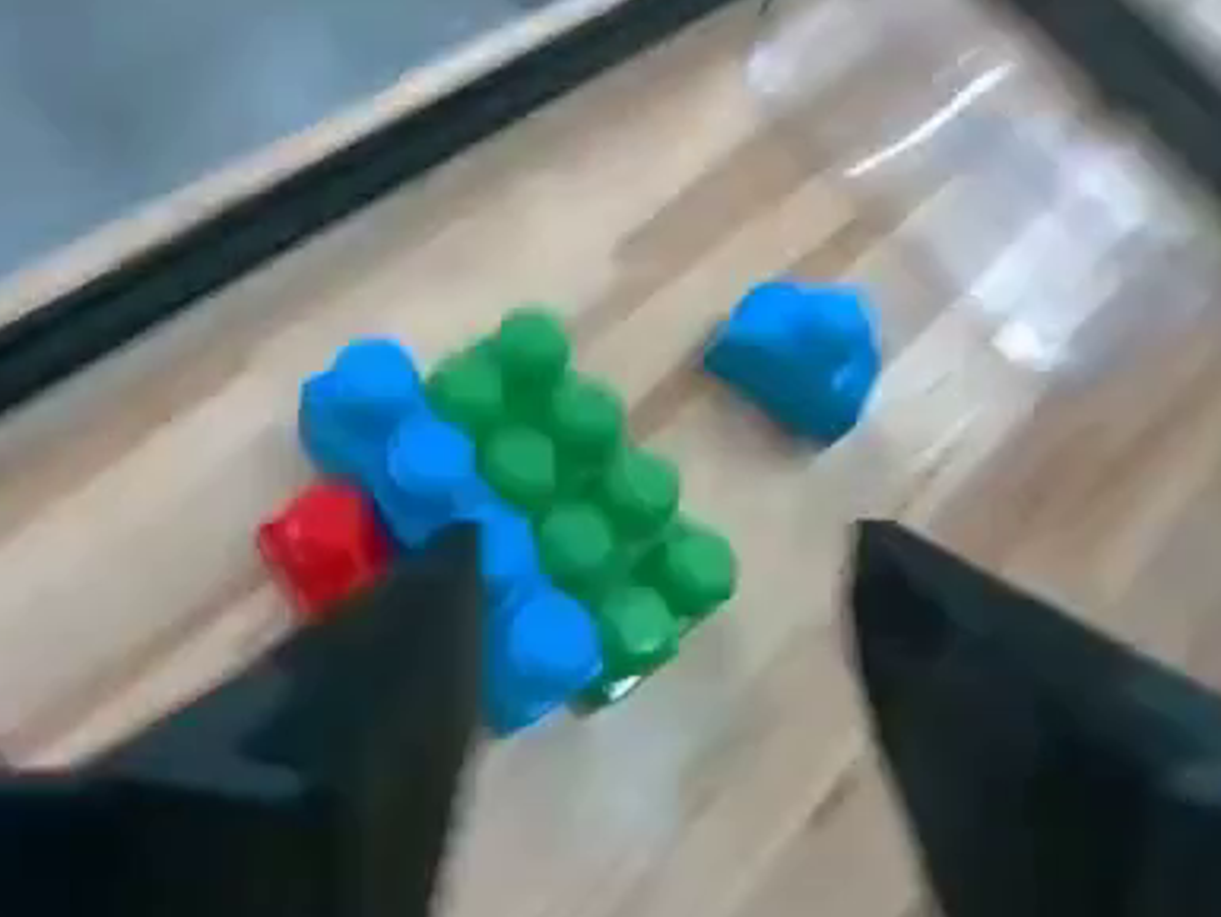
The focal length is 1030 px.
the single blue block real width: 6.2 cm
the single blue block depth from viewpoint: 39.4 cm
